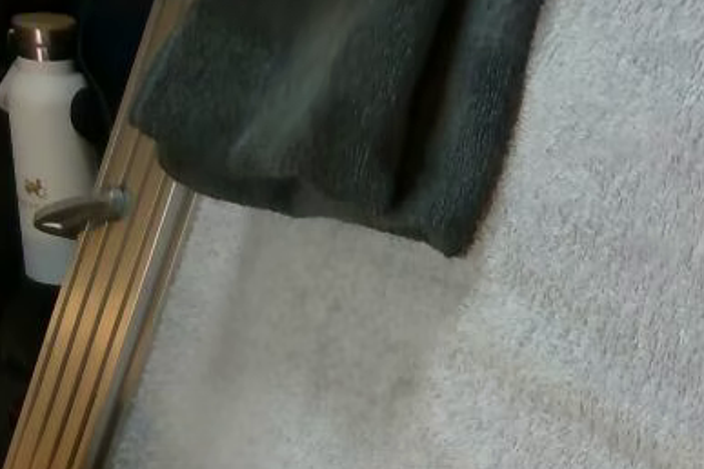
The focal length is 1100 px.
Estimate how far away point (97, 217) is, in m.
0.677
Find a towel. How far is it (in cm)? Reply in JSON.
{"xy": [346, 88], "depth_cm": 45.9}
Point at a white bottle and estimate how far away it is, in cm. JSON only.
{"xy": [55, 166], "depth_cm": 87.3}
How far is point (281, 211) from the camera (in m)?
0.501
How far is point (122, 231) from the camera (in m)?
0.665
